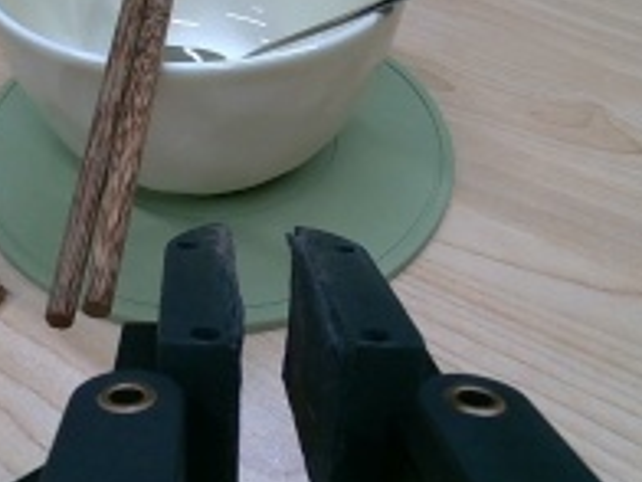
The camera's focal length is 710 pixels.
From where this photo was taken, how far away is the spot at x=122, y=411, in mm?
approximately 64 millimetres
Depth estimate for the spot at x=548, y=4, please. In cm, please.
approximately 32.3 centimetres
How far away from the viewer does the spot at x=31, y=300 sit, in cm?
approximately 19.0 centimetres
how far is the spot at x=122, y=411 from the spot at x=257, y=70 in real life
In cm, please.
approximately 10.7 centimetres
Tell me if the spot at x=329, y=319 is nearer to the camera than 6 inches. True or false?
true
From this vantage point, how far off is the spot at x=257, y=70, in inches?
approximately 6.2 inches
